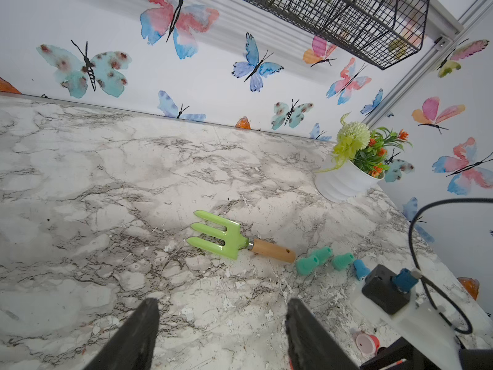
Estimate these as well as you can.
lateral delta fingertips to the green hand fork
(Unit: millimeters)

29 millimeters right

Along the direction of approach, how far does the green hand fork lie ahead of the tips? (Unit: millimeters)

219 millimeters

